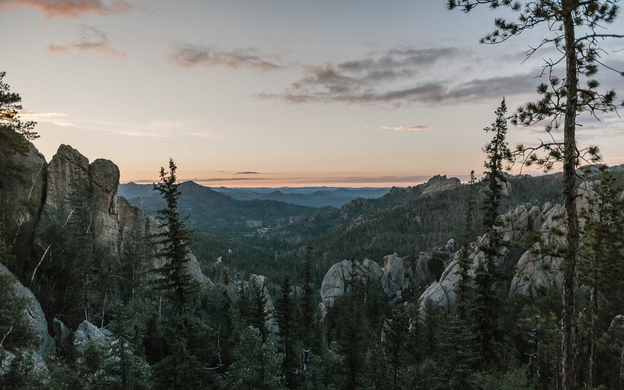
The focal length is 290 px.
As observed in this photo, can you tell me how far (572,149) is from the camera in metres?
10.4

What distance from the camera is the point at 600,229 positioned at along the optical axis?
22.2 metres

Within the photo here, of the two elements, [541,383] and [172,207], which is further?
[541,383]

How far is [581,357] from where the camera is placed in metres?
27.5

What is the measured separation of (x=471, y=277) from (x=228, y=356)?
34.1m

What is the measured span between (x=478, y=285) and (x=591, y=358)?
8.84m

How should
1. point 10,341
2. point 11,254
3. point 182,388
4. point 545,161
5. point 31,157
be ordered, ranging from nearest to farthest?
point 545,161 < point 10,341 < point 182,388 < point 11,254 < point 31,157

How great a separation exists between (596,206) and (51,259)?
5933cm

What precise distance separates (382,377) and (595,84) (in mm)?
34822

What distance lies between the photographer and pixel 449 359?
21.9m

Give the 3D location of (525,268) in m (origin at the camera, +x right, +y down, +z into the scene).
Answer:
(39.81, 13.68, 54.16)

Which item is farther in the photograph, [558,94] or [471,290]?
[471,290]

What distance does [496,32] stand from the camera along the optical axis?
1086 cm

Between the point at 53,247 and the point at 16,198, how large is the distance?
759 cm

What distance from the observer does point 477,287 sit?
24531 millimetres

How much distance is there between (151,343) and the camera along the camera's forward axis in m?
34.9

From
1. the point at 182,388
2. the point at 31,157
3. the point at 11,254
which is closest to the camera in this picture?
the point at 182,388

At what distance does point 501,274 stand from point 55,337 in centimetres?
3863

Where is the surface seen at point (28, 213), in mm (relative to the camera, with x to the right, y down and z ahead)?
(-33415, 2231, 34250)

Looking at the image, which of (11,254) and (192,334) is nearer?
(192,334)

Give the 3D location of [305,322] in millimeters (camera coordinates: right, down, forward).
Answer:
(-1002, 18681, 42438)

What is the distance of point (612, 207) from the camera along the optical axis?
71.5ft

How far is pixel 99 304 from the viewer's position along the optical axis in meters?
36.2
